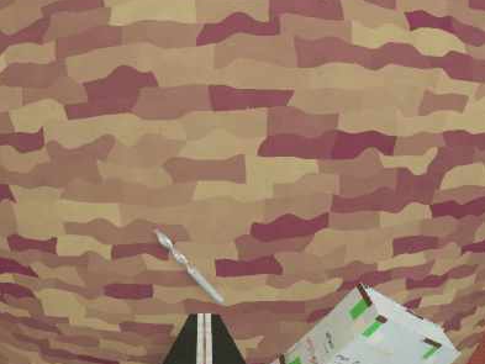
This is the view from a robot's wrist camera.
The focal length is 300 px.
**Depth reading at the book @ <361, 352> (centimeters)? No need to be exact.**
17 cm.

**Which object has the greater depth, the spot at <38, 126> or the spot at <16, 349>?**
The spot at <16, 349>.

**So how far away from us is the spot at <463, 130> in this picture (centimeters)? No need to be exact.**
16 cm.

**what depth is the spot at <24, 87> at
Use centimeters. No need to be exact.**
14 cm.

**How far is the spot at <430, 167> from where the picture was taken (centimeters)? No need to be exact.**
17 cm.

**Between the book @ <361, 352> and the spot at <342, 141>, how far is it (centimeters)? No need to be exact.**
14 cm.

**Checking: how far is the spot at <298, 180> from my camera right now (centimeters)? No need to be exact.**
17 cm.

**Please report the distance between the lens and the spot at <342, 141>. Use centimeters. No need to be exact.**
16 cm.

